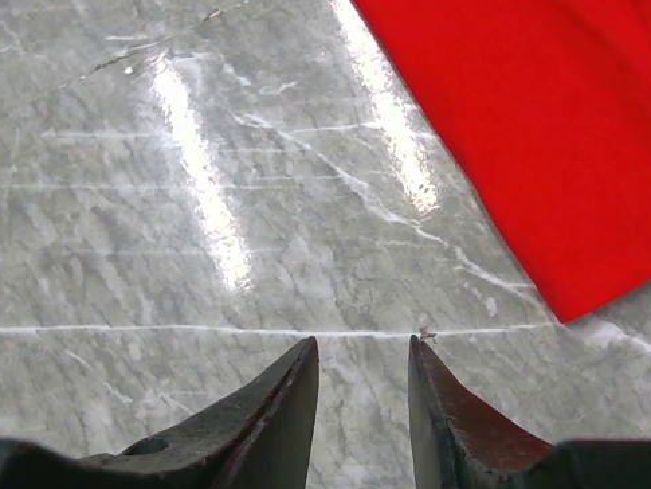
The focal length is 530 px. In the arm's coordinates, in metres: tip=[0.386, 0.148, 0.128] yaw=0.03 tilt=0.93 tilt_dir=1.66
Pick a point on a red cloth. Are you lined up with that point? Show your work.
Red cloth: at (615, 105)
Going straight down, the gripper lands at: (391, 336)
Error right in the image ≈ 0.109 m
Error up in the image ≈ 0.112 m
Image right, in the arm's axes = (cos(yaw), sin(yaw)) = (cos(0.03), sin(0.03)) = (1.000, 0.030)
Image up, in the arm's axes = (-sin(yaw), cos(yaw)) = (-0.030, 1.000)
Move = error right × image right + error up × image up = 0.109 × (1.000, 0.030) + 0.112 × (-0.030, 1.000) = (0.106, 0.115) m
Target = tip + move = (0.386, 0.148) + (0.106, 0.115) = (0.492, 0.263) m
Length of the move = √(0.106² + 0.115²) = 0.156 m
Lined up (within 0.02 m)? 0.156 ≥ 0.02, so no
